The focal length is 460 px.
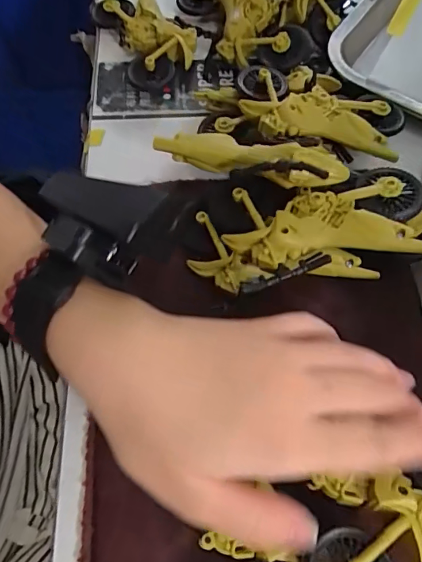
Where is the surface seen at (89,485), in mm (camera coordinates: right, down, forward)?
(-62, 104, 238)

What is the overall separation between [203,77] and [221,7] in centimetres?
6.8

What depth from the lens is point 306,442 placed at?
186mm

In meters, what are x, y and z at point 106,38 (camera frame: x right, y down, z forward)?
(-0.089, -0.206, 0.378)

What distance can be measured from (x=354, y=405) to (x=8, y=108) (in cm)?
72.8

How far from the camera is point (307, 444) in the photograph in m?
0.19

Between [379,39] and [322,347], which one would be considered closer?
[322,347]

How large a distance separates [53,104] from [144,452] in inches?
26.83

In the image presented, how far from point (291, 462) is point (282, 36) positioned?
29.0 cm

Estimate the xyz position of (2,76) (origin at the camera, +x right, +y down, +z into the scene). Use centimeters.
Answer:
(-32.4, -31.8, 69.3)

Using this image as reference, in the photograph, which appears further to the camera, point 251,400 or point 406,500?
point 406,500

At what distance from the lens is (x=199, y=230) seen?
0.933 feet

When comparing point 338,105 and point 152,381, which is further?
point 338,105

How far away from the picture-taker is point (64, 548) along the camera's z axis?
0.23m

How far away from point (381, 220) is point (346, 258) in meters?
0.03

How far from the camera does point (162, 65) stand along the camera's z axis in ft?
1.14

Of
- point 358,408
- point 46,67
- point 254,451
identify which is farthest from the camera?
point 46,67

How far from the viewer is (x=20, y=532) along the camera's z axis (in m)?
0.37

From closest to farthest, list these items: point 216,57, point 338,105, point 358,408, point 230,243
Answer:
point 358,408 < point 230,243 < point 338,105 < point 216,57

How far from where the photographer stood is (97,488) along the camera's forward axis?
23.5 cm

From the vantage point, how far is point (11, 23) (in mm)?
642

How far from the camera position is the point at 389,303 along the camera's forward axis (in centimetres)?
27.6

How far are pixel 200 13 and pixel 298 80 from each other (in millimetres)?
119
